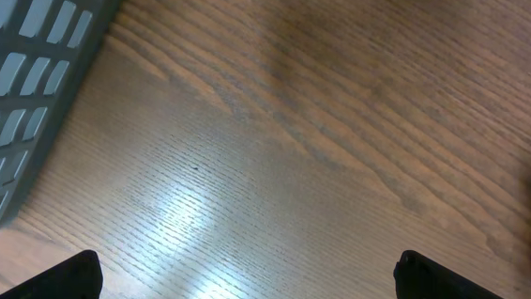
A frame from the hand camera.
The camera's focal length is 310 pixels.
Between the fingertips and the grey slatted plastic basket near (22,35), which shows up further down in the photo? the fingertips
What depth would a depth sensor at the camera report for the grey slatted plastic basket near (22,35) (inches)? 6.0 inches
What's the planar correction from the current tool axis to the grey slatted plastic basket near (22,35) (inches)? 4.4 inches to the left; 2.5 inches up
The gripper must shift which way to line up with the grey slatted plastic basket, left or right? left
